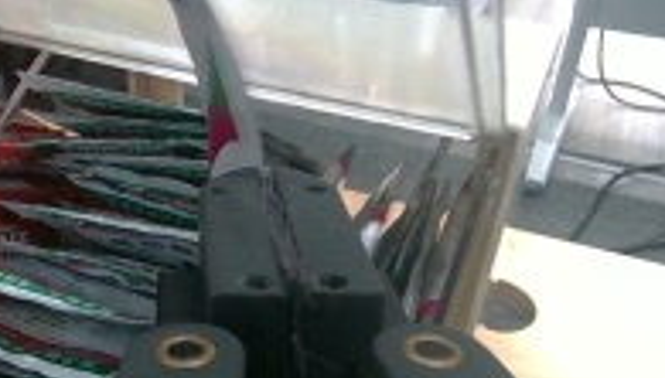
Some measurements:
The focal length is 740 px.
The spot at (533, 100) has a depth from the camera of 0.180m.
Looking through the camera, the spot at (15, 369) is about 0.163m away.
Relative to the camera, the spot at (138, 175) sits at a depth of 0.200m.
